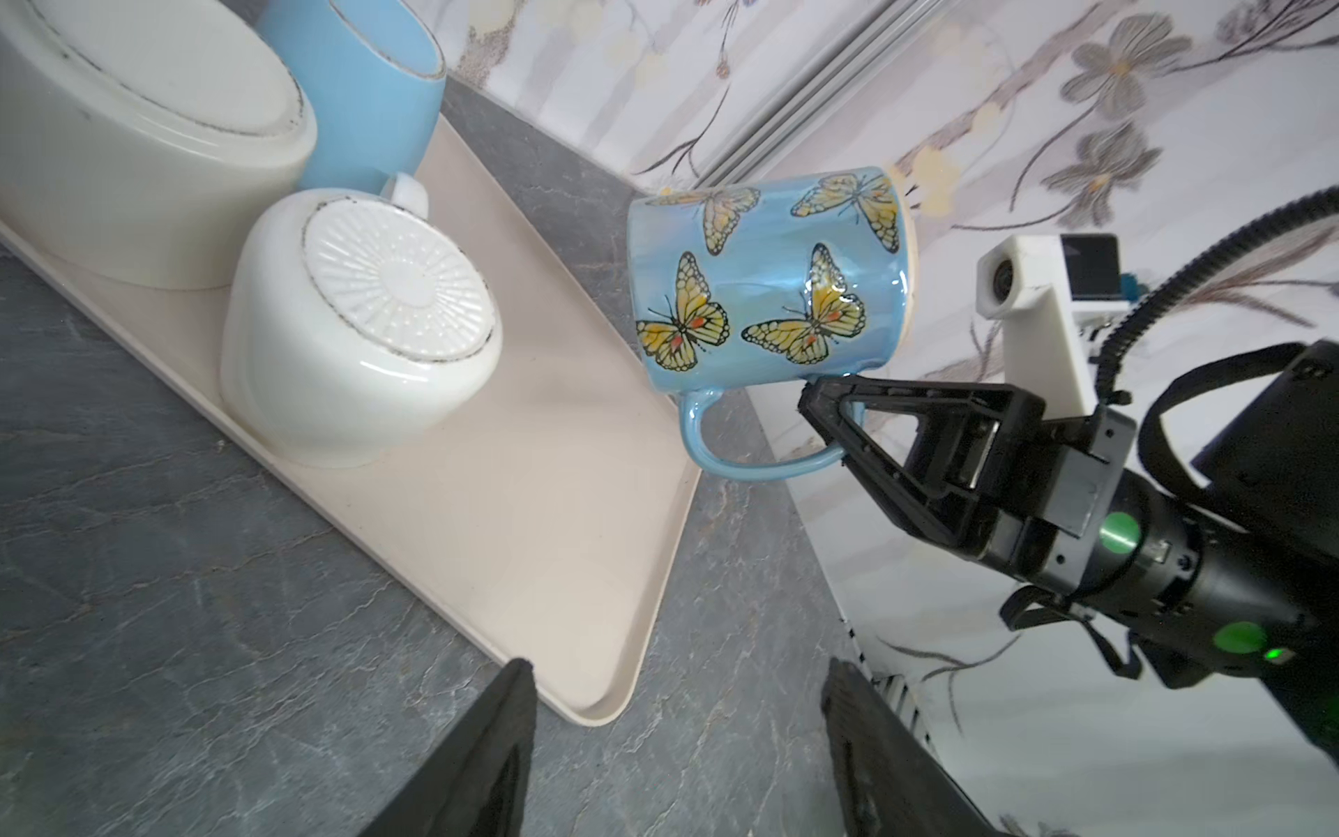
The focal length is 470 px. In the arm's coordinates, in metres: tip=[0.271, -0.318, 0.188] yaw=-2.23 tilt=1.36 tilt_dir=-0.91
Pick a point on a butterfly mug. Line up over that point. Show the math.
Butterfly mug: pixel (768, 290)
Where the gripper would land: (331, 781)
Error right in the image ~ 0.020 m
Error up in the image ~ 0.129 m
Image right, in the arm's axes = (cos(yaw), sin(yaw)) = (cos(-2.23), sin(-2.23)) = (-0.612, -0.790)
Image up, in the arm's axes = (-sin(yaw), cos(yaw)) = (0.790, -0.612)
Move = error right * image right + error up * image up = 0.020 * (-0.612, -0.790) + 0.129 * (0.790, -0.612) = (0.090, -0.095) m
New position = tip + move = (0.271, -0.318) + (0.090, -0.095) = (0.361, -0.413) m
Distance to move = sqrt(0.090**2 + (-0.095)**2) = 0.131 m
Already lined up (within 0.02 m)? 0.131 >= 0.02, so no
